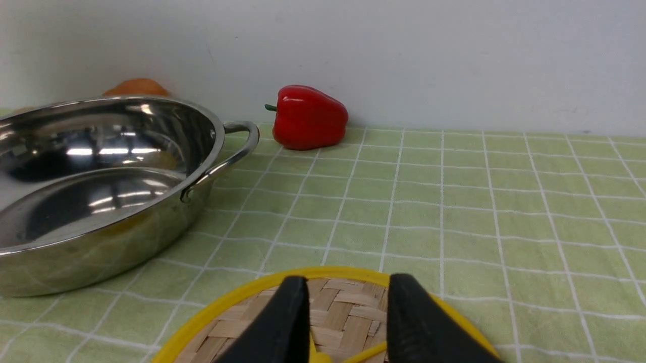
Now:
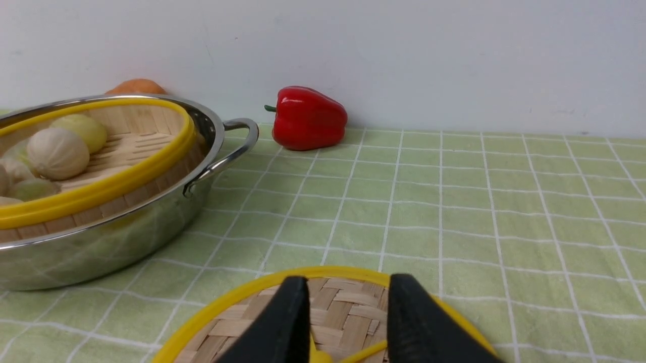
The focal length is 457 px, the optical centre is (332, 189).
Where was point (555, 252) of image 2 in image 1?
[557, 252]
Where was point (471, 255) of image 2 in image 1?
[472, 255]
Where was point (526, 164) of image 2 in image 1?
[528, 163]
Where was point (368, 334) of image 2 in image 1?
[369, 335]
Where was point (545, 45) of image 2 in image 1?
[547, 43]
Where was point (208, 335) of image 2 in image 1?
[207, 336]
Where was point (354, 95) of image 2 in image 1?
[354, 94]
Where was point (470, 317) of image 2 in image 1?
[472, 318]
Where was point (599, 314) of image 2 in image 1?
[602, 314]
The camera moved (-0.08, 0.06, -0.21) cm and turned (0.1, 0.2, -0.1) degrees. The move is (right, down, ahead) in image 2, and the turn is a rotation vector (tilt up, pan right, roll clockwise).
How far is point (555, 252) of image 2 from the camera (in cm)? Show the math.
In image 1: (557, 252)
Lens distortion: small
With the camera's turn undone = (557, 252) rotated by (-0.1, -0.2, 0.1) degrees = (555, 253)
Parallax in y = 253 - 252 = 1 px, too small to triangulate
Depth ≈ 37.5 cm
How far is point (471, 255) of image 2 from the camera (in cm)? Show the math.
In image 1: (472, 255)
Lens distortion: small
With the camera's turn undone = (472, 255) rotated by (-0.1, -0.2, 0.1) degrees = (470, 256)
Parallax in x = 470 - 471 = -1 px, too small to triangulate
Depth ≈ 37.4 cm
